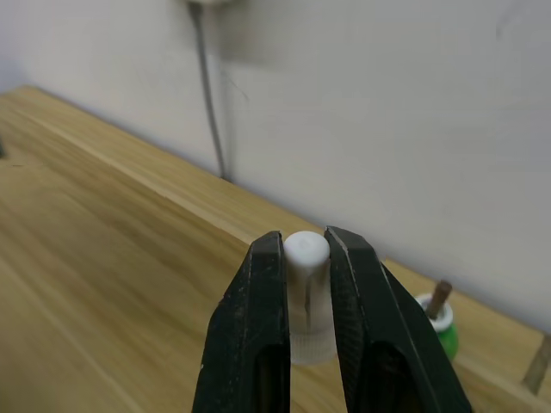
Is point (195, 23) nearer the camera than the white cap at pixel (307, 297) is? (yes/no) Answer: no
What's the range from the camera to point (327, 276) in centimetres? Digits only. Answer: 9.2
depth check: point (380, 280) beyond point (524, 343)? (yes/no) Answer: no
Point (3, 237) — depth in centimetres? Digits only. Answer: 30.8
